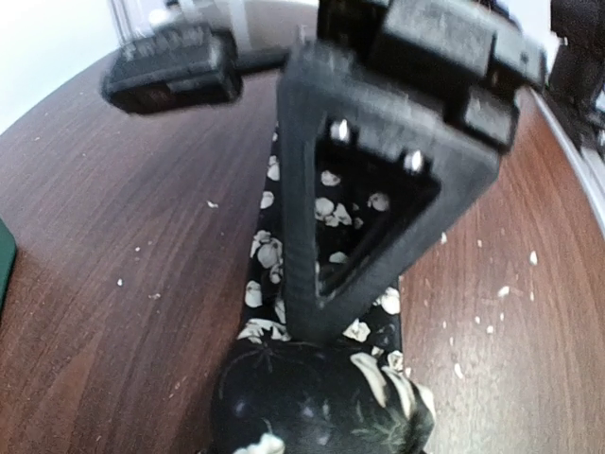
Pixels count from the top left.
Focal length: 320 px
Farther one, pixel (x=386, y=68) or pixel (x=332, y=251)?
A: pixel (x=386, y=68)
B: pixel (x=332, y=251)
B

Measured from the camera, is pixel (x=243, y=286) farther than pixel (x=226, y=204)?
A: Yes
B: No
B

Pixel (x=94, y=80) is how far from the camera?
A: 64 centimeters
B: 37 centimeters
B

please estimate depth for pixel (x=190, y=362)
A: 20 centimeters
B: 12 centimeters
B

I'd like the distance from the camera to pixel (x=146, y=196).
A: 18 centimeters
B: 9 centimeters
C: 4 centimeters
A

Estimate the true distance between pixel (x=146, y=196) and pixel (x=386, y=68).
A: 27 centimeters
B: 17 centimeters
B

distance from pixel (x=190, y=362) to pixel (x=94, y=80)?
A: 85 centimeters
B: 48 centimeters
B

